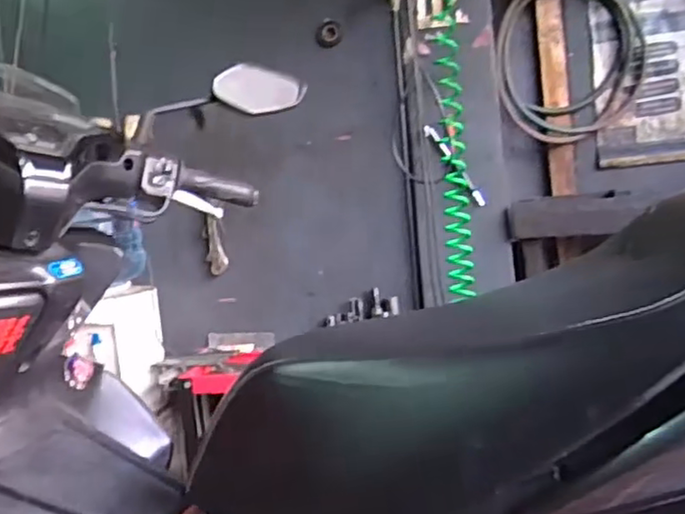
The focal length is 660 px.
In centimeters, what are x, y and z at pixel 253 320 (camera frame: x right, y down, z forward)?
(-22.8, 16.0, 167.0)

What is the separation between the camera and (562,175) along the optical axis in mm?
1637

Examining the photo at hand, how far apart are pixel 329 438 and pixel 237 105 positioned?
0.522m

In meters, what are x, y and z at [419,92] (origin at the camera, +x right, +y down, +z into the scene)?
(0.168, -0.365, 1.476)

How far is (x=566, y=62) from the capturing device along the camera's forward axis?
164.1cm

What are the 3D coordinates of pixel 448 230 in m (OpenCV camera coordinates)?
(0.224, -0.058, 1.436)

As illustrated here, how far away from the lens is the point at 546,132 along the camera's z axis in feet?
5.375

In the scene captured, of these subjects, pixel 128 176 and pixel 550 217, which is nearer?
pixel 128 176

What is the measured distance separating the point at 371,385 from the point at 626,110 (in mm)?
1326

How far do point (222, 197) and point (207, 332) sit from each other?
0.890 meters

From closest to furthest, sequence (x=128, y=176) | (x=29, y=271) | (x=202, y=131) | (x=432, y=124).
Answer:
(x=29, y=271) < (x=128, y=176) < (x=432, y=124) < (x=202, y=131)

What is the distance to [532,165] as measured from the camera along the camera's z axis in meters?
1.653

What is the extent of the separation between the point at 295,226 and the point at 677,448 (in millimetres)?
1447

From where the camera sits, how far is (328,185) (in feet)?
5.671

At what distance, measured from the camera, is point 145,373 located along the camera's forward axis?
1.571m

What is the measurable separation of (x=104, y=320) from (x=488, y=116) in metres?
1.046

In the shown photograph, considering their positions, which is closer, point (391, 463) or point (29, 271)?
point (391, 463)

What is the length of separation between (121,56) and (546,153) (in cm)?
114.3

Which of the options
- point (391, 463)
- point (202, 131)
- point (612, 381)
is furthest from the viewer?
point (202, 131)

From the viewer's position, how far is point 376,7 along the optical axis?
1592 mm

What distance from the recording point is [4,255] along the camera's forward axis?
69.5 cm

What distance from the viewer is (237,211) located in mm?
1692

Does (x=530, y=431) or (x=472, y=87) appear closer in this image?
(x=530, y=431)
